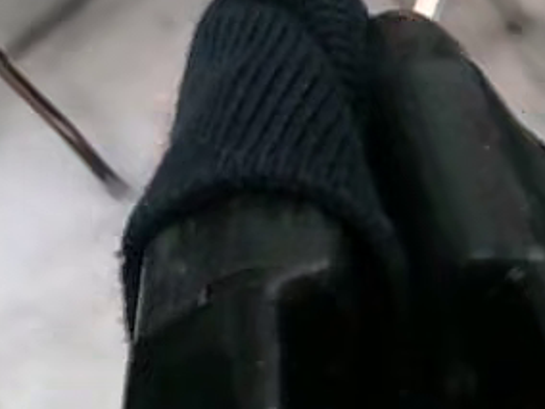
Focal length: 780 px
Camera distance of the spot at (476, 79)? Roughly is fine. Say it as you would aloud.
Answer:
Eight centimetres
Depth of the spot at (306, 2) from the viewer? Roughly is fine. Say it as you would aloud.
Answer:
Eight centimetres
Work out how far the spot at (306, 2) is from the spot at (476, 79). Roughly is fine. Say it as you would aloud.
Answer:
Two centimetres
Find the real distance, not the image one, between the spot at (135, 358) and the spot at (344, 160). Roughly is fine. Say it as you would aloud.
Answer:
Three centimetres
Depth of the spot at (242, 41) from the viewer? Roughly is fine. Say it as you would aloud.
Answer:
Seven centimetres
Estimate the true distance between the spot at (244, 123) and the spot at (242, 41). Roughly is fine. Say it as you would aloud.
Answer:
One centimetre
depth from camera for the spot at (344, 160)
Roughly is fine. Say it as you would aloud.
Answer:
Seven centimetres
